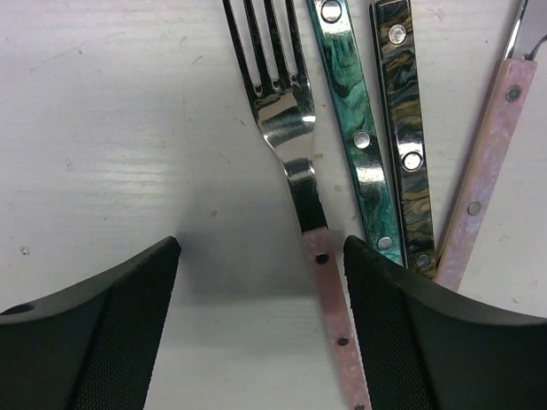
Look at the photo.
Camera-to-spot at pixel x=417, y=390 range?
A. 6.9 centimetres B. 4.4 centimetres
A

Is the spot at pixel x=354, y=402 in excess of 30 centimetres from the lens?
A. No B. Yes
A

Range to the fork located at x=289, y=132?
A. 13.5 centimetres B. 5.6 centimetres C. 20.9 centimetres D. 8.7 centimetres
A

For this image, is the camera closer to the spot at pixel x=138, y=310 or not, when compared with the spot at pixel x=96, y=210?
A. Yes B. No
A

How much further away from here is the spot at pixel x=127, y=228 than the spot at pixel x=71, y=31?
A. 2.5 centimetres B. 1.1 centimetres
A

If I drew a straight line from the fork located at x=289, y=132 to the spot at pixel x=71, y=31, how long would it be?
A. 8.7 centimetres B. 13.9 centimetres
A

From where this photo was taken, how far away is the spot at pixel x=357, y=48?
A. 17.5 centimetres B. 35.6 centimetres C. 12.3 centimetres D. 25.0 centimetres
C

